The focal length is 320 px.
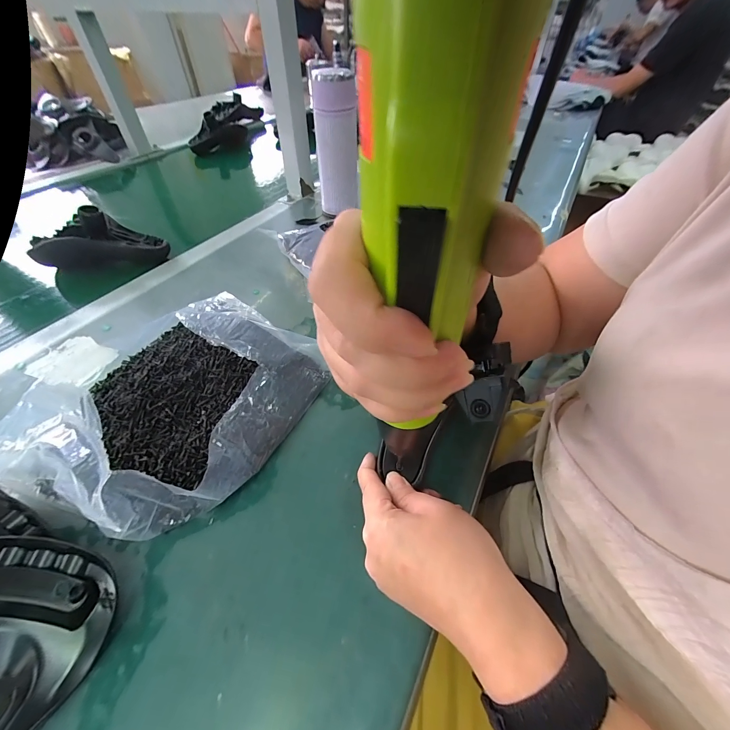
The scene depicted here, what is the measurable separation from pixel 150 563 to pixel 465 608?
0.227m

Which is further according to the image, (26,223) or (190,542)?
(26,223)

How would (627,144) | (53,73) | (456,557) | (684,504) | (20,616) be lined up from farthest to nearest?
(53,73) > (627,144) > (20,616) > (456,557) > (684,504)

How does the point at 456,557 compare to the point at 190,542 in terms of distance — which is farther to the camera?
the point at 190,542

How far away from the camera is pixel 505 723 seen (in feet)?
0.499

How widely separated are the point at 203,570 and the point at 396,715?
157mm

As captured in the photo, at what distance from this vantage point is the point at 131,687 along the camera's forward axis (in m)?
0.195

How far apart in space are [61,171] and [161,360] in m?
0.847

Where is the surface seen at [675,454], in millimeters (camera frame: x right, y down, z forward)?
(140, 40, 143)

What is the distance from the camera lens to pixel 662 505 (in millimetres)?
146

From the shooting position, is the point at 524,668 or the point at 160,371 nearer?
the point at 524,668

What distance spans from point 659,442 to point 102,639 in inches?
13.57

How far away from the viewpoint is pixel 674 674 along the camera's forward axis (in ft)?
0.534

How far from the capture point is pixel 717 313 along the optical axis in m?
0.143

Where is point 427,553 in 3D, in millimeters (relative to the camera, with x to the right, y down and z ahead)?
(36, 108, 183)

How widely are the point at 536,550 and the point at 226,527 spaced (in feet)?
0.824

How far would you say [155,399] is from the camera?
310 mm

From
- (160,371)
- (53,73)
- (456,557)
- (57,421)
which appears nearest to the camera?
(456,557)

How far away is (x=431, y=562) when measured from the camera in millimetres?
180

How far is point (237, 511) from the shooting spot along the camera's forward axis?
262mm

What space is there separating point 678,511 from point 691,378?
0.058 meters

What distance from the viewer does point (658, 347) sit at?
0.507ft

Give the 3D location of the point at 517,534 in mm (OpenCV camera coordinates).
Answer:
(132, 147, 276)
